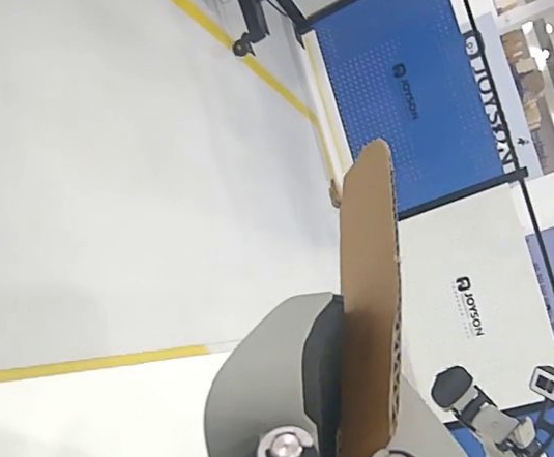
- Which object has the greater depth, point [138, 75] or point [344, 132]? Return JSON.
- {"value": "point [344, 132]"}
- What's the distance to point [357, 59] from the camera position? (Unit: centimetres) Return JSON.
- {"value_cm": 365}
- Distance of point [255, 77] from the lens? (Unit: centimetres) Return JSON.
- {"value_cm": 280}
